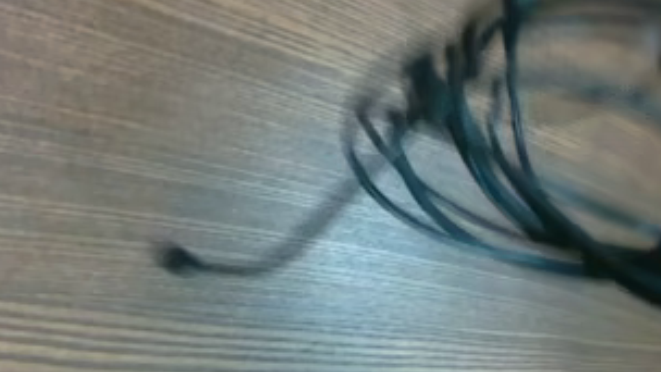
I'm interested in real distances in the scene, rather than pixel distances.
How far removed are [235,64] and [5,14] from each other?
9.0 cm

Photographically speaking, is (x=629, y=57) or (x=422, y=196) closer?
(x=422, y=196)

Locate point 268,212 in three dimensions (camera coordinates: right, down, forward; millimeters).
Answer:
(-28, 13, 328)

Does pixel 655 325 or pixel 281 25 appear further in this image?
pixel 655 325

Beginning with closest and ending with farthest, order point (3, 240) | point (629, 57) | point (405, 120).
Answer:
point (3, 240) → point (405, 120) → point (629, 57)

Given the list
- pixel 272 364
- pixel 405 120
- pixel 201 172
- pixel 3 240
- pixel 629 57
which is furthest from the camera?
pixel 629 57

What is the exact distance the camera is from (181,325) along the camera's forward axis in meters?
0.308

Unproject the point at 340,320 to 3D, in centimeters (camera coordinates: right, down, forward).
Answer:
(0.5, 7.0, 35.9)

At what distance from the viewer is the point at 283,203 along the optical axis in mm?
333

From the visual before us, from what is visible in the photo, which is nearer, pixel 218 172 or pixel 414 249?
pixel 218 172

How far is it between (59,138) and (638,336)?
456 mm

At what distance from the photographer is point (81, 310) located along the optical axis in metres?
0.283

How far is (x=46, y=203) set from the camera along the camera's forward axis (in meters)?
0.272

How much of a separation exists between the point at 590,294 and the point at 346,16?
279mm

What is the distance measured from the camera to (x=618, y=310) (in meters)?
0.515

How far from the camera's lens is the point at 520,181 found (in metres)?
0.430

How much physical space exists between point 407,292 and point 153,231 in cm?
15.1

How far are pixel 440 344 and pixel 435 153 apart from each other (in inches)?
4.42

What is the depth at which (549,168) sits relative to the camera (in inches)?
17.50

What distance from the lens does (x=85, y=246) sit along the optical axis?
0.924 ft

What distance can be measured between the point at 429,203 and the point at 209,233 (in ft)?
0.430

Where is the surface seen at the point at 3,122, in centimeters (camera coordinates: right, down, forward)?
(-11.6, -2.2, 26.2)

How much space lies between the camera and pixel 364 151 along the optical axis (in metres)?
0.357
